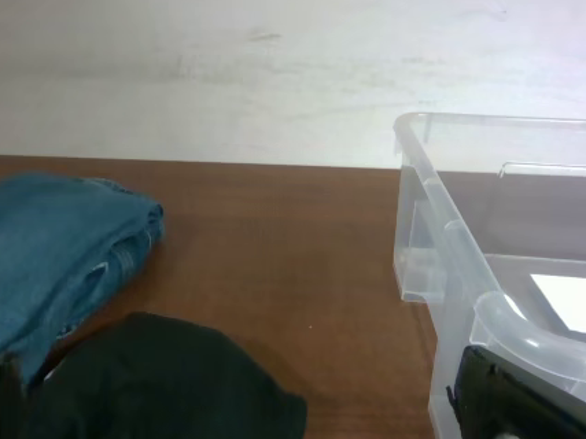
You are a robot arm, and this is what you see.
Range to the surface at (218, 334)? Use centimeters.
I'd estimate 29.2cm.
Which sits further from the lens, the surface at (212, 146) or the surface at (170, 222)?
The surface at (212, 146).
What's the z-distance of the surface at (468, 133) from the camera? Use centimeters.
38.9cm.
The surface at (25, 431) and the surface at (170, 222): distance? Use centimeters.
Around 29.5cm.
The surface at (566, 268) and the surface at (7, 336): which of them is farther from the lens?
The surface at (566, 268) is deeper.
